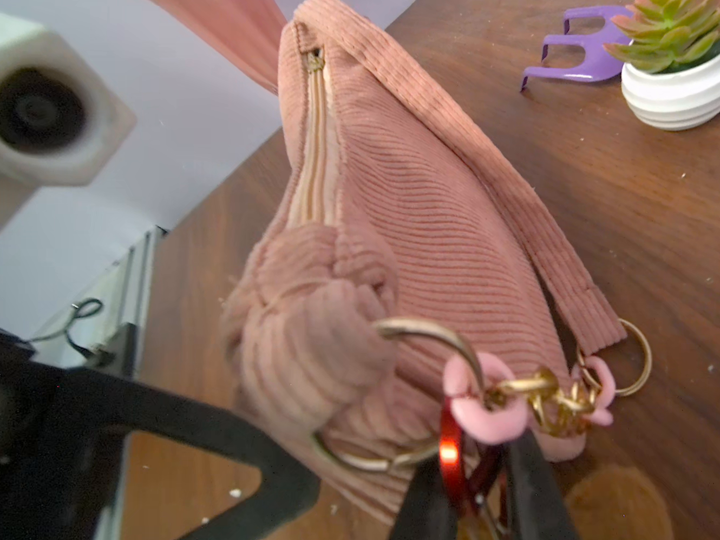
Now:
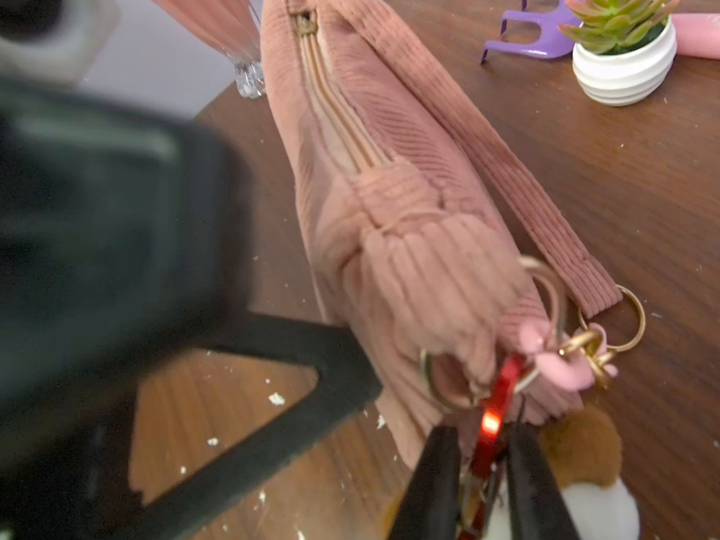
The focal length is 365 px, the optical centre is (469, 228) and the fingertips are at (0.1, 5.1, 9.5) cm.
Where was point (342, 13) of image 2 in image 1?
[344, 47]
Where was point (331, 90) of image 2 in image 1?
[325, 126]
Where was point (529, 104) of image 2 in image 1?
[572, 132]
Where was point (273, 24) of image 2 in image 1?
[287, 63]
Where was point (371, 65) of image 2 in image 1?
[370, 96]
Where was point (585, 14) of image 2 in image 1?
[635, 30]
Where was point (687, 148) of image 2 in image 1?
out of view
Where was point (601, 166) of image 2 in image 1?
[658, 199]
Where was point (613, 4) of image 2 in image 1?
[668, 16]
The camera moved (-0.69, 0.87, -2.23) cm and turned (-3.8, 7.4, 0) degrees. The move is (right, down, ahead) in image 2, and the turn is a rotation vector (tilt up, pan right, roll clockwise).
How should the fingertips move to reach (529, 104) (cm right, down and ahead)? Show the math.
Match in image 1: (572, 132)
Lens distortion: small
With the camera's turn undone = (572, 132) rotated by (3.8, -7.4, 0) degrees = (524, 109)
Disparity in x = 524 - 529 = -5 px, too small to triangulate
Depth by eye: about 30.1 cm
Right of the camera: about 4.9 cm
Down from the camera: about -9.5 cm
Offset = (right, down, depth) - fingertips = (4.9, -9.5, 30.1) - (0.1, 5.1, 9.5) = (4.8, -14.6, 20.6) cm
Between the fingers? no
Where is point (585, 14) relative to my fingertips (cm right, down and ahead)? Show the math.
Match in image 1: (635, 30)
Lens distortion: small
With the camera's turn undone = (635, 30) rotated by (3.8, -7.4, 0) degrees = (586, 8)
Disparity in y = 8 - 14 = -6 px, too small to triangulate
Depth by eye: about 22.3 cm
Right of the camera: about 7.1 cm
Down from the camera: about -12.2 cm
Offset = (right, down, depth) - fingertips = (7.1, -12.2, 22.3) - (0.1, 5.1, 9.5) = (7.0, -17.3, 12.8) cm
Between the fingers? no
